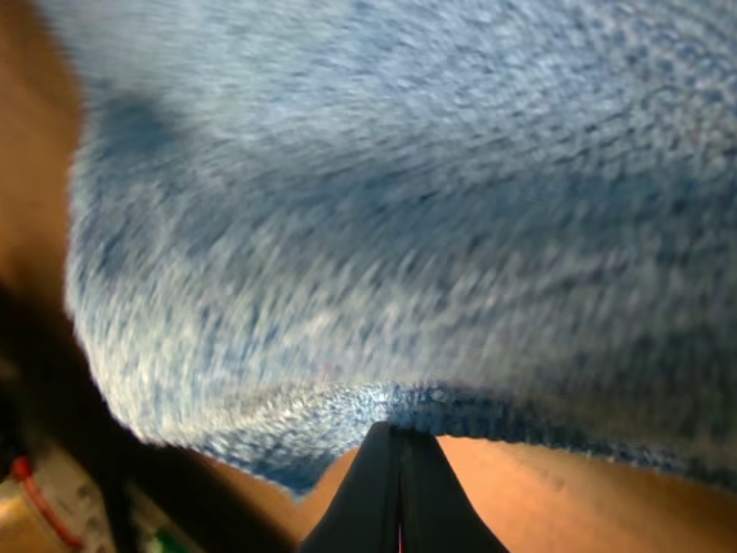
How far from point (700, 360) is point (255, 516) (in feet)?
0.516

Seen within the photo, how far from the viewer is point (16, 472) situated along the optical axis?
0.224m

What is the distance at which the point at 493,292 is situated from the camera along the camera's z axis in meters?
0.080

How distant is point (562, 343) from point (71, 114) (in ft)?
0.516

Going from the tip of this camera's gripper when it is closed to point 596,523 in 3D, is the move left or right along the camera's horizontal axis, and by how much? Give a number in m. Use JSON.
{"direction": "right", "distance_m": 0.038}

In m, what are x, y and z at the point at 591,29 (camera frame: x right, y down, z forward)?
(0.029, -0.032, 0.062)

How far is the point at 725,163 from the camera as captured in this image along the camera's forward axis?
59 mm

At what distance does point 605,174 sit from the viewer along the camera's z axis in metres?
0.068

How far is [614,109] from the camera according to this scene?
0.065 m

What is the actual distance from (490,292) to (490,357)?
0.012 metres

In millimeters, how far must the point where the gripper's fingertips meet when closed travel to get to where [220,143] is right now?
78

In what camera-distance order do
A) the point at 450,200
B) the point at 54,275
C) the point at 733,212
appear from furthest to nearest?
the point at 54,275 > the point at 450,200 > the point at 733,212

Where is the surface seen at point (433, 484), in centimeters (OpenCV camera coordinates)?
(0.9, 2.8, 6.7)

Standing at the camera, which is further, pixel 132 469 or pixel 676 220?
pixel 132 469

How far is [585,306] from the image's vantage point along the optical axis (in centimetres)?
7.4

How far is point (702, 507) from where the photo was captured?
0.078 metres

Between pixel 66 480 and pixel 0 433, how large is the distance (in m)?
0.053

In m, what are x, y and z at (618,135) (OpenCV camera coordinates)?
(0.034, -0.019, 0.066)

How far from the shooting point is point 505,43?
0.069 m

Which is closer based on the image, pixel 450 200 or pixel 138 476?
pixel 450 200

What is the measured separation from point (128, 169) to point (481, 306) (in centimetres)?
10.6

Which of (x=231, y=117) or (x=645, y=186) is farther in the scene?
(x=231, y=117)

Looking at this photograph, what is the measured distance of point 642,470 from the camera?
82 millimetres

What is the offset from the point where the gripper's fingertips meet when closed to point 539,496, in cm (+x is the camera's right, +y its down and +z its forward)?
(2.9, 0.9, 0.1)

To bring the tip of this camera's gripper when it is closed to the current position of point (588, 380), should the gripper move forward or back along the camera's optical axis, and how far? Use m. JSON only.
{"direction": "back", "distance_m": 0.017}

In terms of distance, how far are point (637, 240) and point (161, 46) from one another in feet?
0.350

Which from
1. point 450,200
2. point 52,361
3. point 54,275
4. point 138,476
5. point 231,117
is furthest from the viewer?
point 52,361
